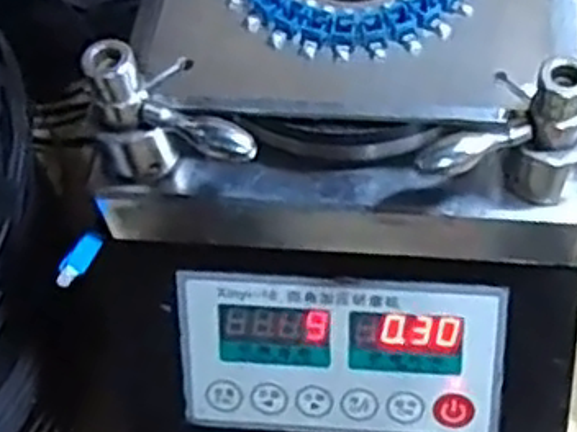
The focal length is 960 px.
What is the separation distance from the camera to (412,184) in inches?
15.74

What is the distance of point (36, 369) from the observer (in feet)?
1.794

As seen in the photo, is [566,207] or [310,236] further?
[310,236]

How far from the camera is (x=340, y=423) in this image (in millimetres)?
472

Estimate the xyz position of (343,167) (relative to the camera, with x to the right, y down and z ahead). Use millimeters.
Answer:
(24, -21, 405)

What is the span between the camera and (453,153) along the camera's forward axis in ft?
1.216

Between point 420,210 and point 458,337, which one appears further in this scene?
point 458,337

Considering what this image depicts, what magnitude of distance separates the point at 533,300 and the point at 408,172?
88mm

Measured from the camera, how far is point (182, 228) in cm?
44.0

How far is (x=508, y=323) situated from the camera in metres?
0.437

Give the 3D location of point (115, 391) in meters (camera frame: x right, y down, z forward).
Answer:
(-0.102, 0.104, 0.590)

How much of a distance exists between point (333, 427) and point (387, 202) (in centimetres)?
13.0

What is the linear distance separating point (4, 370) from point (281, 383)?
16.4 cm

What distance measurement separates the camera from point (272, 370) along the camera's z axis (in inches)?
18.39

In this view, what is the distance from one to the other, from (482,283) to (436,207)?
5.2 cm

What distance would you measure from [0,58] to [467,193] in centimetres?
25.4

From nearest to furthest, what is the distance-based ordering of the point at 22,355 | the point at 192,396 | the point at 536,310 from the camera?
the point at 536,310 → the point at 192,396 → the point at 22,355

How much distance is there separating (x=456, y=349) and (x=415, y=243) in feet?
0.189

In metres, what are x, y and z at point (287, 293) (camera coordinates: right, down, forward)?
(0.000, 0.036, 0.449)

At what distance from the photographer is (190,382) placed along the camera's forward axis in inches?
18.64

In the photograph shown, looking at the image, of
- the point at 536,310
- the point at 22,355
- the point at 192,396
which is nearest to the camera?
the point at 536,310

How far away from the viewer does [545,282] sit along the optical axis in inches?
16.73

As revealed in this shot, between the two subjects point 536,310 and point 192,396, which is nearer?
point 536,310
